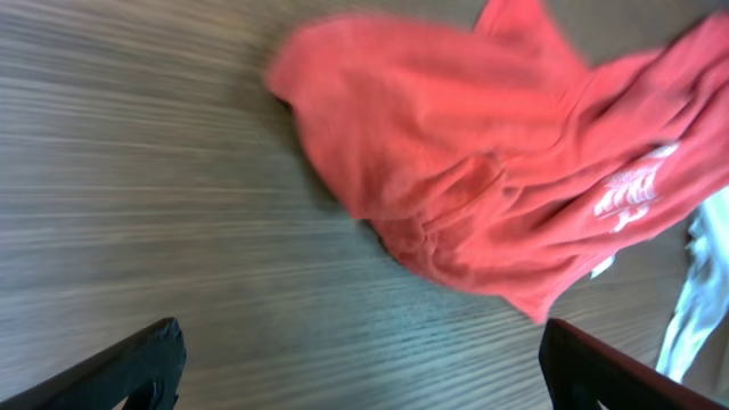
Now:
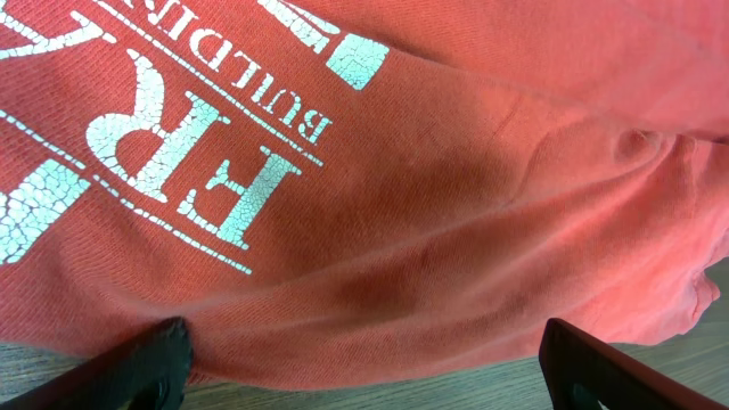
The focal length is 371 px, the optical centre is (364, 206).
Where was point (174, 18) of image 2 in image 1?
out of view
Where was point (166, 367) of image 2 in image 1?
on the gripper
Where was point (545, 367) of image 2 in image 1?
on the gripper
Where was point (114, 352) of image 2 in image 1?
on the gripper
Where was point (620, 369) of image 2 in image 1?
on the gripper
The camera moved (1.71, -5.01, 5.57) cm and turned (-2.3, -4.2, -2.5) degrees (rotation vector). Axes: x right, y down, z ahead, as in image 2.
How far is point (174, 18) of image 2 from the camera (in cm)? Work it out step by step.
Match in image 1: out of view, so can't triangulate
Depth by eye ≈ 8.2 cm
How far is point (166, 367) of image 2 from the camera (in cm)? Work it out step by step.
Match in image 1: it moves with the camera, so can't triangulate
Depth by eye ≈ 8.7 cm
